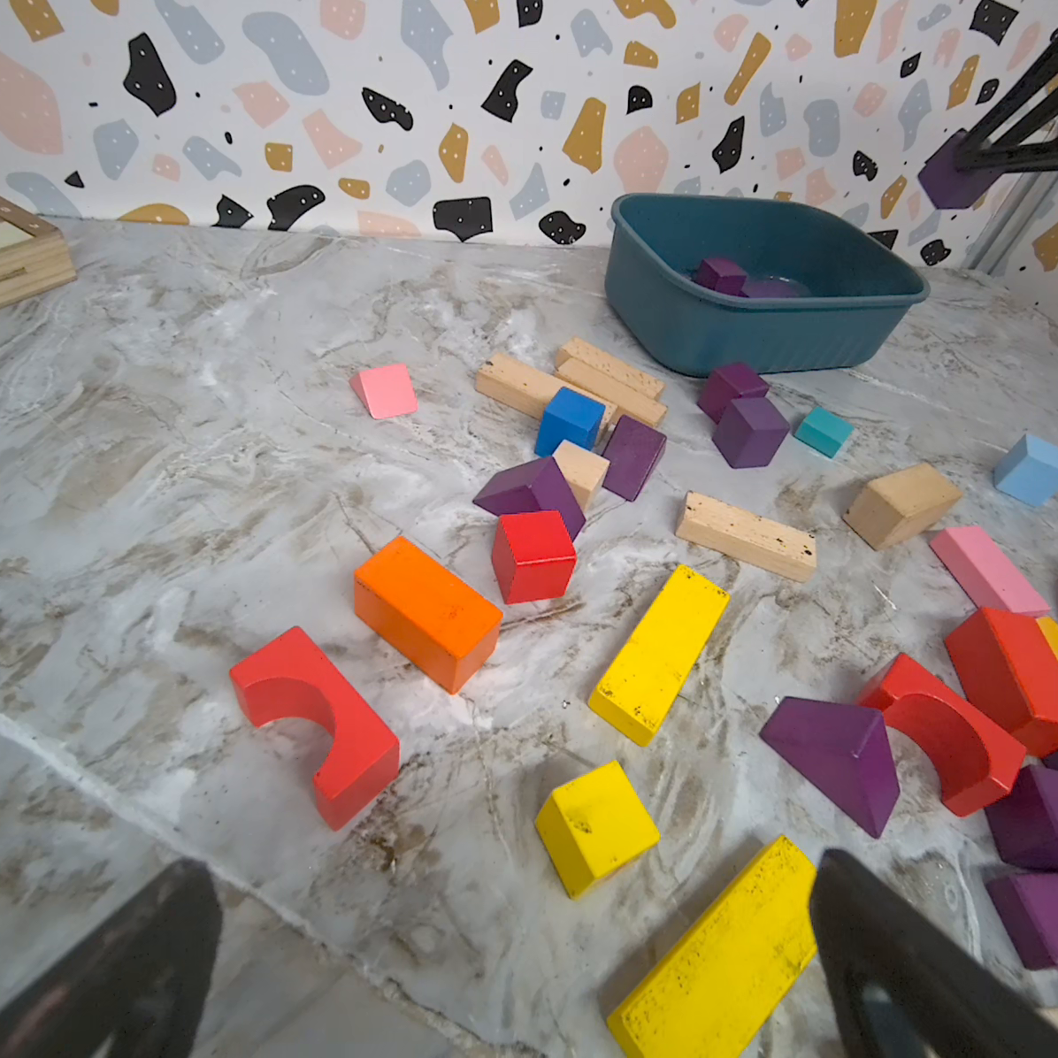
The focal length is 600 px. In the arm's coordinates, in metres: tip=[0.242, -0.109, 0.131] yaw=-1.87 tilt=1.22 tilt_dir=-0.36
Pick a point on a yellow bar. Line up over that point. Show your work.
Yellow bar: at (640, 687)
Spot straight below the gripper: (445, 1001)
Offset right in the image ≈ 0.070 m
Offset up in the image ≈ 0.098 m
Image right, in the arm's axes = (cos(yaw), sin(yaw)) = (cos(-1.87), sin(-1.87)) = (-0.295, -0.956)
Image up, in the arm's axes = (-sin(yaw), cos(yaw)) = (0.956, -0.295)
Move = offset right × image right + offset up × image up = 0.070 × (-0.295, -0.956) + 0.098 × (0.956, -0.295) = (0.073, -0.096) m
Goal = tip + move = (0.242, -0.109) + (0.073, -0.096) = (0.315, -0.205) m
Distance to move = √(0.073² + (-0.096)²) = 0.121 m
Lined up before moving (within 0.02 m)? 0.121 ≥ 0.02, so no
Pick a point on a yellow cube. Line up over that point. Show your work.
Yellow cube: at (598, 831)
Spot straight below the gripper: (445, 1001)
Offset right in the image ≈ 0.043 m
Offset up in the image ≈ 0.040 m
Image right, in the arm's axes = (cos(yaw), sin(yaw)) = (cos(-1.87), sin(-1.87)) = (-0.295, -0.956)
Image up, in the arm's axes = (-sin(yaw), cos(yaw)) = (0.956, -0.295)
Move = offset right × image right + offset up × image up = 0.043 × (-0.295, -0.956) + 0.040 × (0.956, -0.295) = (0.026, -0.053) m
Goal = tip + move = (0.242, -0.109) + (0.026, -0.053) = (0.268, -0.162) m
Distance to move = √(0.026² + (-0.053)²) = 0.059 m
Lined up before moving (within 0.02 m)? 0.059 ≥ 0.02, so no
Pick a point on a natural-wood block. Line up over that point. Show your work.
Natural-wood block: at (905, 499)
Spot straight below the gripper: (445, 1001)
Offset right in the image ≈ 0.242 m
Offset up in the image ≈ 0.221 m
Image right, in the arm's axes = (cos(yaw), sin(yaw)) = (cos(-1.87), sin(-1.87)) = (-0.295, -0.956)
Image up, in the arm's axes = (-sin(yaw), cos(yaw)) = (0.956, -0.295)
Move = offset right × image right + offset up × image up = 0.242 × (-0.295, -0.956) + 0.221 × (0.956, -0.295) = (0.140, -0.297) m
Goal = tip + move = (0.242, -0.109) + (0.140, -0.297) = (0.382, -0.406) m
Distance to move = √(0.140² + (-0.297)²) = 0.328 m
Lined up before moving (within 0.02 m)? 0.328 ≥ 0.02, so no
